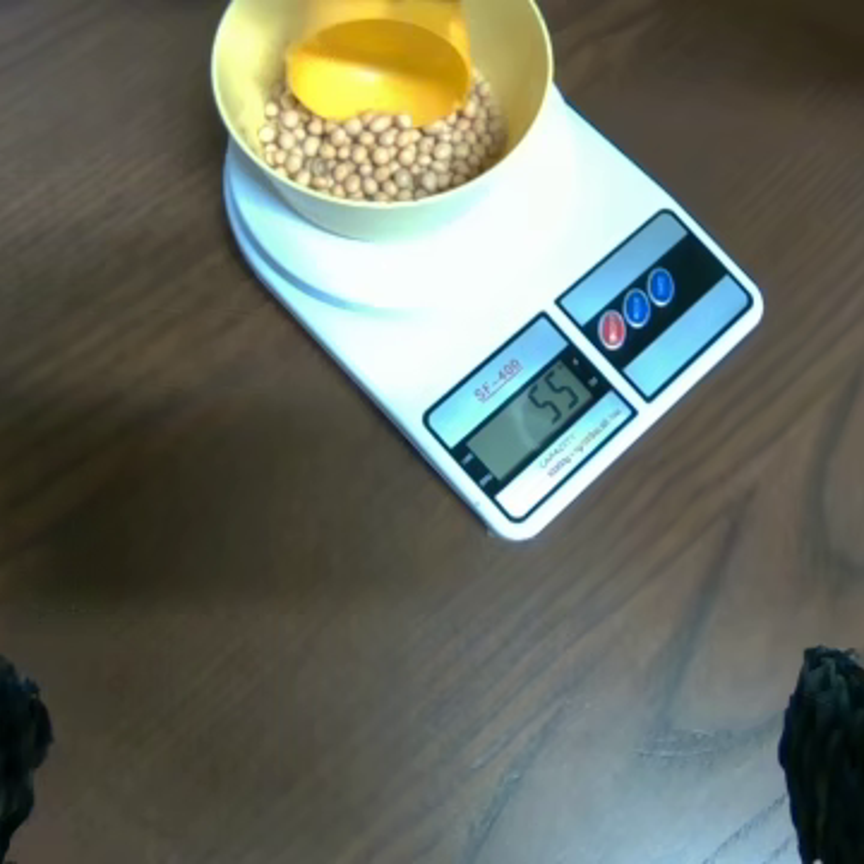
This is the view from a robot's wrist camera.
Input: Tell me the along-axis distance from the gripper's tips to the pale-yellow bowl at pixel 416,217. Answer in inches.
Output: around 7.9in
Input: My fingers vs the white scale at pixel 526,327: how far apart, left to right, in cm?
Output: 4.3cm right
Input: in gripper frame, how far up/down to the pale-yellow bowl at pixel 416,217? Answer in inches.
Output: 0.8in up
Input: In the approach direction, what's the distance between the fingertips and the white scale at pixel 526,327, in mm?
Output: around 225mm
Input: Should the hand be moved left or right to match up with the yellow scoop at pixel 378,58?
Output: left
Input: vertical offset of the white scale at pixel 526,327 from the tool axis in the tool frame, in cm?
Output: 2.6cm down
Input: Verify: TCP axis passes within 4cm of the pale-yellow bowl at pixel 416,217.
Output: yes
